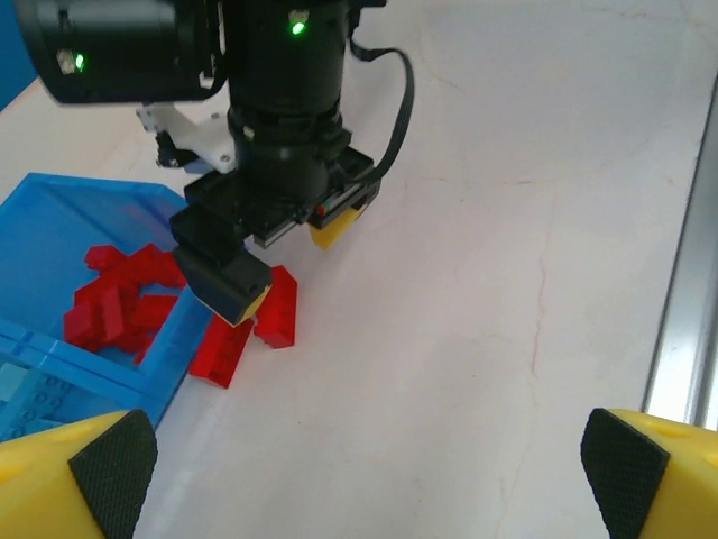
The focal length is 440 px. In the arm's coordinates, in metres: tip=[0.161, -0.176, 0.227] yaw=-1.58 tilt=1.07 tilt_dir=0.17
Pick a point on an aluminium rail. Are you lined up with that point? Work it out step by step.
Aluminium rail: pixel (684, 282)
Spot straight below the gripper: (482, 516)
Gap right in the image ≈ 0.158 m
Gap up in the image ≈ 0.135 m
Image right, in the arm's axes = (cos(yaw), sin(yaw)) = (cos(-1.58), sin(-1.58)) = (-0.009, -1.000)
Image up, in the arm's axes = (-sin(yaw), cos(yaw)) = (1.000, -0.009)
Move = gap right · image right + gap up · image up = 0.158 · (-0.009, -1.000) + 0.135 · (1.000, -0.009) = (0.134, -0.159) m
Target = tip + move = (0.161, -0.176) + (0.134, -0.159) = (0.295, -0.335) m
Length of the move = √(0.134² + (-0.159)²) = 0.208 m
Lined up (within 0.02 m)? 0.208 ≥ 0.02, so no
